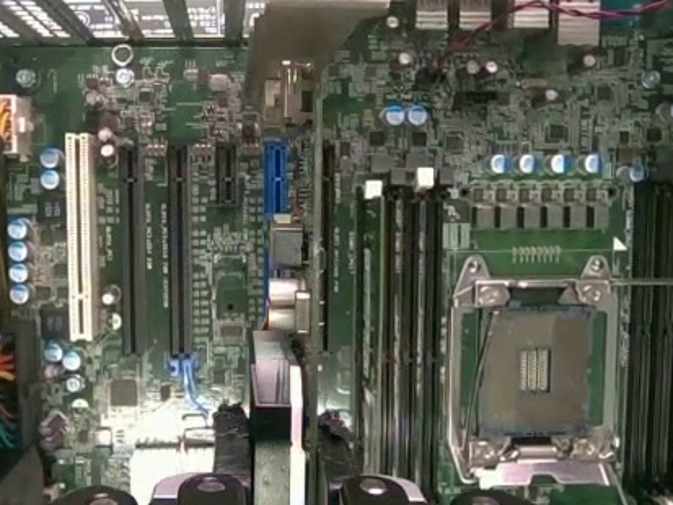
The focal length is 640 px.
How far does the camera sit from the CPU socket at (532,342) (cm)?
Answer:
28.3 cm
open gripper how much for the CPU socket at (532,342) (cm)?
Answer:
7.7 cm
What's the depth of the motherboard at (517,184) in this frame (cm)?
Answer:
27.9 cm
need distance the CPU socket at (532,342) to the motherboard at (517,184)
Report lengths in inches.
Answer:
2.8 in
